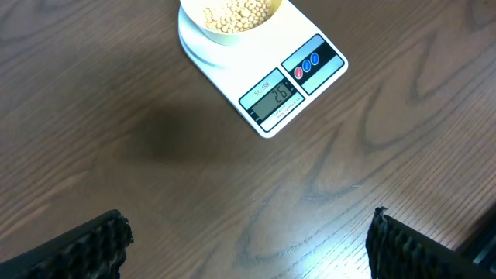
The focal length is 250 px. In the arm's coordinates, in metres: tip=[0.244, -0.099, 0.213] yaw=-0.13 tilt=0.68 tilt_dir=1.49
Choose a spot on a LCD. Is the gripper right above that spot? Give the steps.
LCD: at (274, 96)
Going straight down, the gripper lands at: (255, 206)
Offset right in the image ≈ 0.024 m
Offset up in the image ≈ 0.135 m
Image right, in the arm's axes = (cos(yaw), sin(yaw)) = (cos(-0.13), sin(-0.13)) = (0.992, -0.130)
Image up, in the arm's axes = (-sin(yaw), cos(yaw)) = (0.130, 0.992)
Move = offset right × image right + offset up × image up = 0.024 × (0.992, -0.130) + 0.135 × (0.130, 0.992) = (0.041, 0.131) m
Target = tip + move = (0.244, -0.099) + (0.041, 0.131) = (0.285, 0.032) m
Distance to move = √(0.041² + 0.131²) = 0.137 m
Lined up (within 0.02 m)? 0.137 ≥ 0.02, so no
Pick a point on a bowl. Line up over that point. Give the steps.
Bowl: at (231, 18)
Going straight down, the gripper lands at: (255, 206)
Offset right in the image ≈ -0.030 m
Offset up in the image ≈ 0.225 m
Image right, in the arm's axes = (cos(yaw), sin(yaw)) = (cos(-0.13), sin(-0.13)) = (0.992, -0.130)
Image up, in the arm's axes = (-sin(yaw), cos(yaw)) = (0.130, 0.992)
Move = offset right × image right + offset up × image up = -0.030 × (0.992, -0.130) + 0.225 × (0.130, 0.992) = (-0.001, 0.227) m
Target = tip + move = (0.244, -0.099) + (-0.001, 0.227) = (0.243, 0.128) m
Distance to move = √((-0.001)² + 0.227²) = 0.227 m
Lined up to begin with (within 0.02 m)? 0.227 ≥ 0.02, so no
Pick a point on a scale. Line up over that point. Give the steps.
Scale: at (263, 77)
Going straight down, the gripper lands at: (255, 206)
Offset right in the image ≈ 0.010 m
Offset up in the image ≈ 0.160 m
Image right, in the arm's axes = (cos(yaw), sin(yaw)) = (cos(-0.13), sin(-0.13)) = (0.992, -0.130)
Image up, in the arm's axes = (-sin(yaw), cos(yaw)) = (0.130, 0.992)
Move = offset right × image right + offset up × image up = 0.010 × (0.992, -0.130) + 0.160 × (0.130, 0.992) = (0.031, 0.157) m
Target = tip + move = (0.244, -0.099) + (0.031, 0.157) = (0.275, 0.058) m
Distance to move = √(0.031² + 0.157²) = 0.160 m
Lined up to begin with (within 0.02 m)? 0.160 ≥ 0.02, so no
